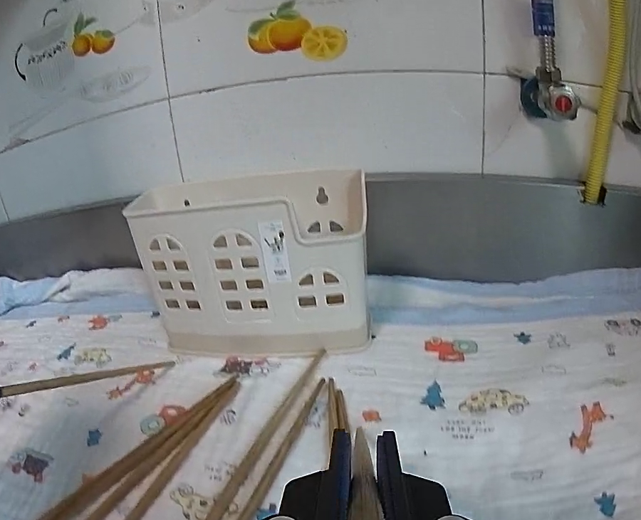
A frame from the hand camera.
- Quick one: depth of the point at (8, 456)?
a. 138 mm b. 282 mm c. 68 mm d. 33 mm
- b. 282 mm
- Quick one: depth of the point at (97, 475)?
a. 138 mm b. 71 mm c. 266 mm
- c. 266 mm
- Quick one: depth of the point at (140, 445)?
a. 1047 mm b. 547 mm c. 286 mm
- c. 286 mm
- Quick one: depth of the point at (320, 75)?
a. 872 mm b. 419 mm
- b. 419 mm
